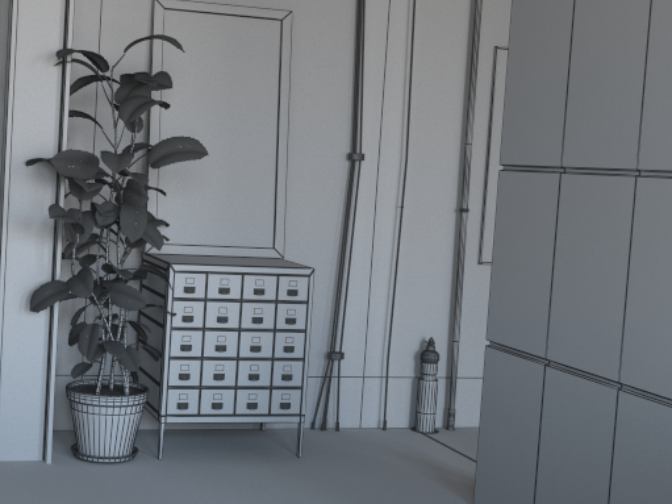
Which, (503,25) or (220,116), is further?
(503,25)

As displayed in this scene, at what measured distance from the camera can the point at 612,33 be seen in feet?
15.6

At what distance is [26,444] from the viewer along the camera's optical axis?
574 cm

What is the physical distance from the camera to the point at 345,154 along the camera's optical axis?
6941mm

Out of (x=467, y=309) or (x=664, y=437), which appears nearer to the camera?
(x=664, y=437)

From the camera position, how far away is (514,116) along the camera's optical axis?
541 centimetres

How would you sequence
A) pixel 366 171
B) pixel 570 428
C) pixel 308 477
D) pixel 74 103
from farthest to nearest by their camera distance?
pixel 366 171 → pixel 74 103 → pixel 308 477 → pixel 570 428

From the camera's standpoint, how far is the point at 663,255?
4.43 meters

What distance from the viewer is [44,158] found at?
551 centimetres

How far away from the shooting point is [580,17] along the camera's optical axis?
4963mm

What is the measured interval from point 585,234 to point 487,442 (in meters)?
1.20

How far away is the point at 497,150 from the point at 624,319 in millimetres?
2825

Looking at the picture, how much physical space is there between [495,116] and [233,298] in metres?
2.21

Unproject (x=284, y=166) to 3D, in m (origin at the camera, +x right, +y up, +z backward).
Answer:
(-0.29, 0.49, -6.68)

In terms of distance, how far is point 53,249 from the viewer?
5.70m

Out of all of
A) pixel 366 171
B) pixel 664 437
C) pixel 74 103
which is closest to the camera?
pixel 664 437

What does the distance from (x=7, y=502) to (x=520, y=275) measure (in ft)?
8.17

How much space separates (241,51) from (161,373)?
1.90m

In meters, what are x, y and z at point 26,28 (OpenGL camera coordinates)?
(-1.50, 1.09, -5.55)

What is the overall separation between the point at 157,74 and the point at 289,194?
1256 millimetres

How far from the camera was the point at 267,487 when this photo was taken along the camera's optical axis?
222 inches

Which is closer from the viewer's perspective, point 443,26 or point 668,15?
point 668,15

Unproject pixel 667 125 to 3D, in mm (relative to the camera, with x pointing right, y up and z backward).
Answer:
(1205, 463, -4433)
